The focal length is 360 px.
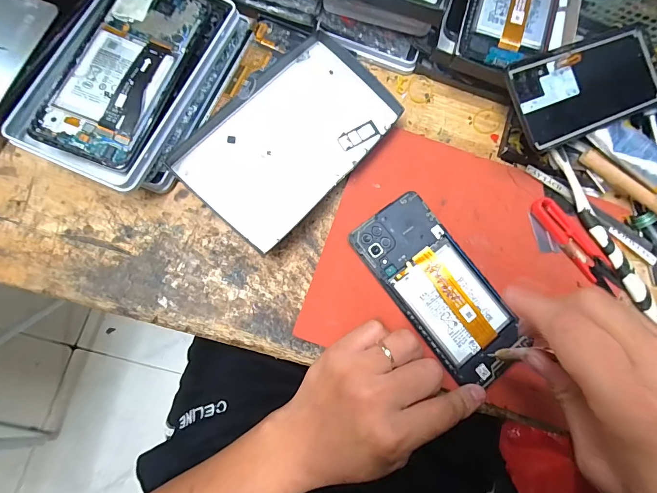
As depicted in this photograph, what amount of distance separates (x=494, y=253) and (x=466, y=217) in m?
0.04

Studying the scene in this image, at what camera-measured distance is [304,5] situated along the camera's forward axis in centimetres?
31.5

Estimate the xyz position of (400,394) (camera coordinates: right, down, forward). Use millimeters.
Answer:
(48, 98, 238)

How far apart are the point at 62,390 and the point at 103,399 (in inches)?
4.09

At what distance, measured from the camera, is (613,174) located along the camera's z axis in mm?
309

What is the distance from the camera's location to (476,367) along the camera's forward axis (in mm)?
279

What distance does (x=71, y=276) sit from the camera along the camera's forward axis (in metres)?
0.28

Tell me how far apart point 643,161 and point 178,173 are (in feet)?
1.24

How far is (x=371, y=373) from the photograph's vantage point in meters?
0.24

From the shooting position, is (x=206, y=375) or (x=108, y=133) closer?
(x=108, y=133)

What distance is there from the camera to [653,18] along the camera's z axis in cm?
33.1

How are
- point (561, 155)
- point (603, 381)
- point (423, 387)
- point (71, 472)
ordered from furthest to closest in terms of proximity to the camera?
point (71, 472)
point (561, 155)
point (423, 387)
point (603, 381)

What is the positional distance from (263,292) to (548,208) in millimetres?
256

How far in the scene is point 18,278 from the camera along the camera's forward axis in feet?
0.92

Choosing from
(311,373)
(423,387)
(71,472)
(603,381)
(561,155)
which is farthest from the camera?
(71,472)

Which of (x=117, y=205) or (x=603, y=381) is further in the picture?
(x=117, y=205)

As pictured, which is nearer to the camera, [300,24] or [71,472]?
[300,24]

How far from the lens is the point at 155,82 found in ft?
0.90

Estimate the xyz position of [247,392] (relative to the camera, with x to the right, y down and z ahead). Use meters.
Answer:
(-0.100, 0.182, 0.455)

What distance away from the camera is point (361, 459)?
234 mm

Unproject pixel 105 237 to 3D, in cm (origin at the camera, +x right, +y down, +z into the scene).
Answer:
(-17.8, -0.7, 29.4)

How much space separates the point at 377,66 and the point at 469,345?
265 mm

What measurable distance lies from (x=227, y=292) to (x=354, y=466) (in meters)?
0.15
